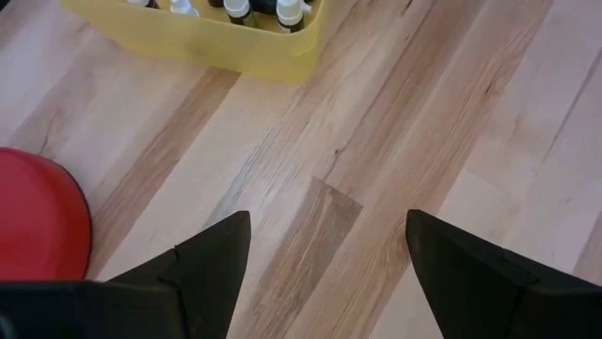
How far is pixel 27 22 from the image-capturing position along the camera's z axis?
264 mm

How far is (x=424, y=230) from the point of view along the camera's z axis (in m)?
0.091

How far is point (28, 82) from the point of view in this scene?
0.251 meters

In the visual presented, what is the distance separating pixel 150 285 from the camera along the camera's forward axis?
0.190 feet

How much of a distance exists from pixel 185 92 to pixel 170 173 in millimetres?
65

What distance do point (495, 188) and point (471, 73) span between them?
0.086 metres

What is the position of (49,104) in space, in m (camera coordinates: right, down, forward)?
(-0.206, -0.055, 0.245)

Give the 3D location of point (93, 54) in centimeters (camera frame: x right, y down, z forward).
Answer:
(-17.5, -9.9, 25.3)

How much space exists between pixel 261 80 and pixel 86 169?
15.0 cm

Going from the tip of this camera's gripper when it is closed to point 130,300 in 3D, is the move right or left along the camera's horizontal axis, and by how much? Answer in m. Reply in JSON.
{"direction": "left", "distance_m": 0.036}

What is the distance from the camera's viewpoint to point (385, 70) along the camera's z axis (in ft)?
0.755

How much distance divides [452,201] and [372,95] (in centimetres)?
9.3

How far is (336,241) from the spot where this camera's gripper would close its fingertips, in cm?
10.0

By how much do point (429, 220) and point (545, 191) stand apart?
0.164 m

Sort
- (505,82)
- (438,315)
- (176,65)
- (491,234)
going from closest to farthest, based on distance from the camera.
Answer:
(438,315), (491,234), (505,82), (176,65)

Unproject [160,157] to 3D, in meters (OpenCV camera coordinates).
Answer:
(-0.107, -0.011, 0.228)

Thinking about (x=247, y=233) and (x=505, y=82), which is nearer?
(x=247, y=233)

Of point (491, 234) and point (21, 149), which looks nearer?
point (491, 234)

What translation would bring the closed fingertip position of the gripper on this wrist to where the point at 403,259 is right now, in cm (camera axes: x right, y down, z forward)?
(5.6, 3.8, 9.0)

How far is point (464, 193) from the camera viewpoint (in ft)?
0.675

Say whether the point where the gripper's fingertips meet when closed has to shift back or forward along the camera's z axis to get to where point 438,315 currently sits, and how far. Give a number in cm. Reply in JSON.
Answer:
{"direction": "back", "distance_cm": 2.4}

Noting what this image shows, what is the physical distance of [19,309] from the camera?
0.035 m

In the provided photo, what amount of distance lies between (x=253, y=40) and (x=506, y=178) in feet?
0.619

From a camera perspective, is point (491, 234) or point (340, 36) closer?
point (491, 234)

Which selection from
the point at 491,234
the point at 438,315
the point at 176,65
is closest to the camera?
the point at 438,315

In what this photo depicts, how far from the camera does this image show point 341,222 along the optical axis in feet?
0.681

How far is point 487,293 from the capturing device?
0.216 ft
